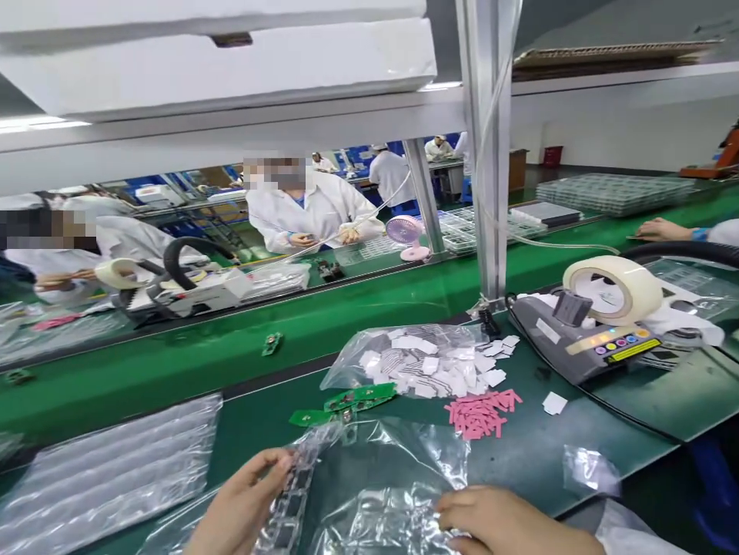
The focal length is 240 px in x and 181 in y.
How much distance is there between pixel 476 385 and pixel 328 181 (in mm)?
1130

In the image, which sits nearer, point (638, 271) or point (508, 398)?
point (638, 271)

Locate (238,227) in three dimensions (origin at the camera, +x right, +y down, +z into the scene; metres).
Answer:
(-2.064, -1.114, 4.931)

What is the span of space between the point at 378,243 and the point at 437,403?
33.96 inches

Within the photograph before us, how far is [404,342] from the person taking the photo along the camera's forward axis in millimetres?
482

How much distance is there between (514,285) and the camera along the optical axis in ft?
4.80

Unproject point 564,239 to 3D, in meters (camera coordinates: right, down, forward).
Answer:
(0.929, -0.253, 0.977)

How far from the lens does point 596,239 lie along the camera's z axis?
875 millimetres

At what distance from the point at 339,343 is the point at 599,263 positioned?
58.2 cm

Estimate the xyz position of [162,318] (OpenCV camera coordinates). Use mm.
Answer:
(-579, 163, 935)

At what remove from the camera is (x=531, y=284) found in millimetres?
1372

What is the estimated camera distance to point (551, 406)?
0.991 ft

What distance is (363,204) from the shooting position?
3.955ft

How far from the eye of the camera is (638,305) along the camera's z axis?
8.24 inches

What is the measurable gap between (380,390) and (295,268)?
72.1 centimetres

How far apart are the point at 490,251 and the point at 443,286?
48.5 centimetres

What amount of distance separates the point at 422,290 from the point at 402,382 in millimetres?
514

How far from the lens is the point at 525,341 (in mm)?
405

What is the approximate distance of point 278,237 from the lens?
1246mm
